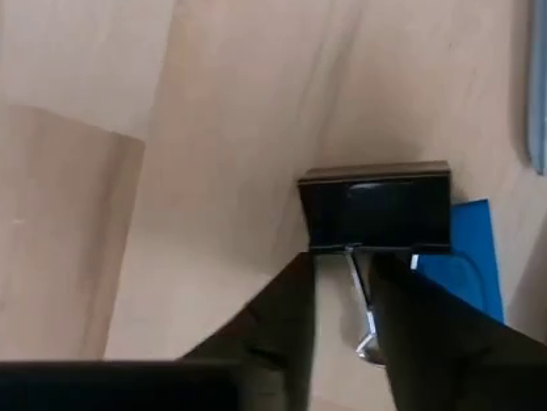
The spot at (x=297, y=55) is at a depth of 10.1cm.
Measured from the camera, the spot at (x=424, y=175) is 8.7cm away.
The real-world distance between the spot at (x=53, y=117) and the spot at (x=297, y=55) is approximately 6.7cm.
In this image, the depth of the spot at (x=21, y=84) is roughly 11.6cm.
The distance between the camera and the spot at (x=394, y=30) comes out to 9.6cm.
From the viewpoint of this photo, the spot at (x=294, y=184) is 10.8cm away.
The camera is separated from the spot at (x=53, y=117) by 11.7cm.
